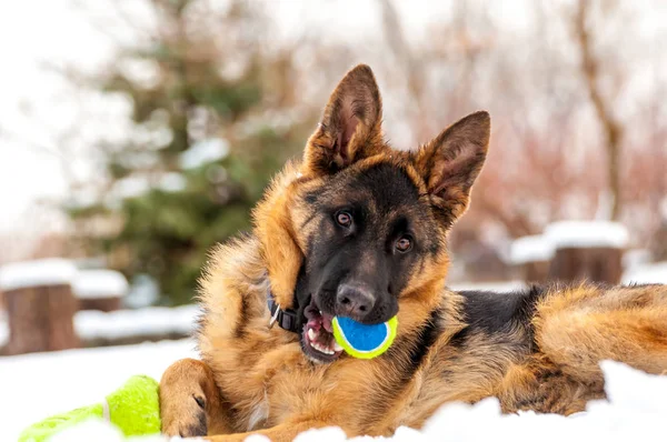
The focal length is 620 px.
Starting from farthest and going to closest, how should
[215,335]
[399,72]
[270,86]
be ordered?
[399,72] > [270,86] > [215,335]

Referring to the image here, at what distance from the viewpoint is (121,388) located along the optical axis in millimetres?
3121

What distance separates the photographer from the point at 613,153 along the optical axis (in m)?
15.2

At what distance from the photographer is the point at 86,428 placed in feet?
8.27

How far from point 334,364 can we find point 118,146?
41.1ft

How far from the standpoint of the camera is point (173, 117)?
14.6 meters

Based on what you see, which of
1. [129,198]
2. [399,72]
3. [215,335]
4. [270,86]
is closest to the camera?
[215,335]

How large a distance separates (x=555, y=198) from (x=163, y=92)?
14.9 metres

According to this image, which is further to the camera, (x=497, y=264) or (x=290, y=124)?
(x=497, y=264)

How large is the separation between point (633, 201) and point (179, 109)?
1691 centimetres

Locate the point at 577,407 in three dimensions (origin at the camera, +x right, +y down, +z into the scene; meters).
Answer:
(1.33, 1.01, 3.37)

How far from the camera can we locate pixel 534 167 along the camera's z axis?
23219mm

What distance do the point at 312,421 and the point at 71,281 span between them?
6671 mm

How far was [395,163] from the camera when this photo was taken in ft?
12.2

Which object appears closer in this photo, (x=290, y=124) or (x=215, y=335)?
(x=215, y=335)

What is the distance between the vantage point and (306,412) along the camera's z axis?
316 centimetres

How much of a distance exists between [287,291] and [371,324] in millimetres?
566

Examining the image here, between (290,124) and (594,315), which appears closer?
(594,315)

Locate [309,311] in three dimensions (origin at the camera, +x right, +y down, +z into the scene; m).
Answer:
(-0.13, 0.50, 3.42)

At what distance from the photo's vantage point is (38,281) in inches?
336

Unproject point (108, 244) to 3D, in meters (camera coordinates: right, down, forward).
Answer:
(-5.09, 0.54, 13.97)

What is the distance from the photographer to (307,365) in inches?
130

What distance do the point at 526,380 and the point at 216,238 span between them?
1069cm
